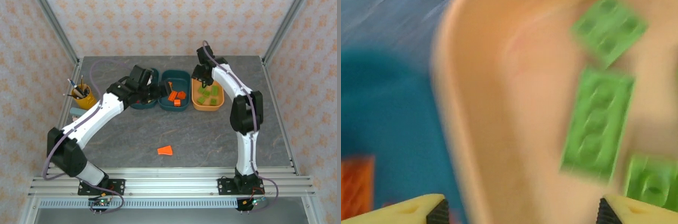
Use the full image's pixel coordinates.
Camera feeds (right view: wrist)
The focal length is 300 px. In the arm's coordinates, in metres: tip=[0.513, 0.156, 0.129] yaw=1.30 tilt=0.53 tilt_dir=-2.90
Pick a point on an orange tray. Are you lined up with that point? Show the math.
Orange tray: at (527, 69)
Where the gripper would land: (564, 154)
Gap right in the picture ≈ -0.026 m
Gap up in the picture ≈ 0.054 m
Picture right, in the arm's axes = (cos(yaw), sin(yaw)) = (cos(1.30), sin(1.30)) = (0.267, 0.964)
Picture up, in the arm's axes = (-sin(yaw), cos(yaw)) = (-0.964, 0.267)
Move = gap right × picture right + gap up × picture up = -0.026 × (0.267, 0.964) + 0.054 × (-0.964, 0.267) = (-0.059, -0.011) m
Goal = tip + move = (0.513, 0.156) + (-0.059, -0.011) = (0.454, 0.145) m
Distance to move = √((-0.059)² + (-0.011)²) = 0.060 m
Lined up (within 0.02 m)? 0.060 ≥ 0.02, so no
